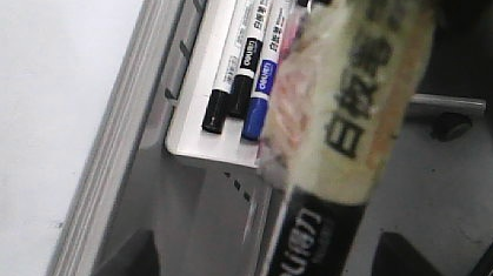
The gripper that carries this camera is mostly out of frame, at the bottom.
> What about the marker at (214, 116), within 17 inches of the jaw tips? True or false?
True.
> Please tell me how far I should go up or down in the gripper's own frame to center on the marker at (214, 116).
Down 3.4 inches.
